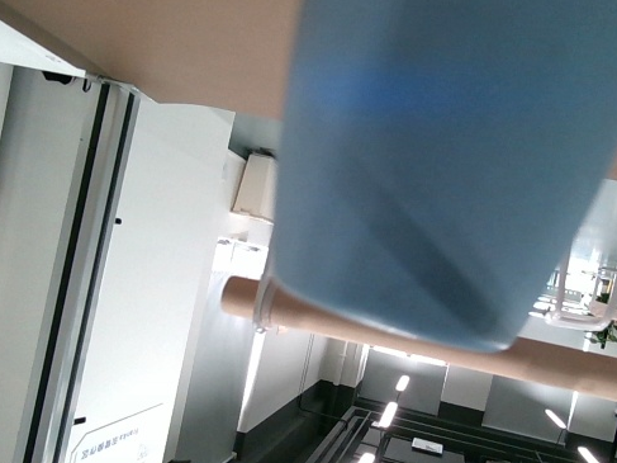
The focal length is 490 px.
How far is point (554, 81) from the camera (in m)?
0.099
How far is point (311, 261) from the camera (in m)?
0.118
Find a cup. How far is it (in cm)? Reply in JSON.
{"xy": [459, 152], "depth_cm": 10.2}
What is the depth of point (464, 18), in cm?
9.5
